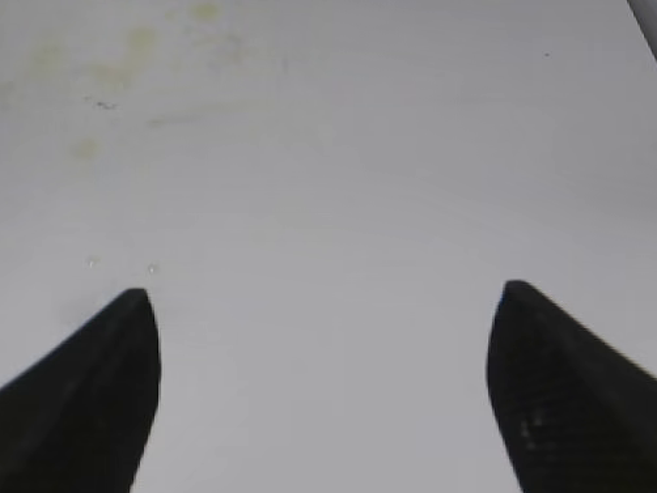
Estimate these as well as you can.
From where the camera stands, is the point at [249, 338] or the point at [532, 83] closer? The point at [249, 338], I think.
From where the camera stands, is the point at [340, 205] or the point at [360, 375] closer? The point at [360, 375], I think.
From where the camera stands, is the point at [558, 186] or the point at [619, 406] closer? The point at [619, 406], I think.
In this photo, does the point at [648, 114] lie less than 20 centimetres from the point the shot was taken from? No
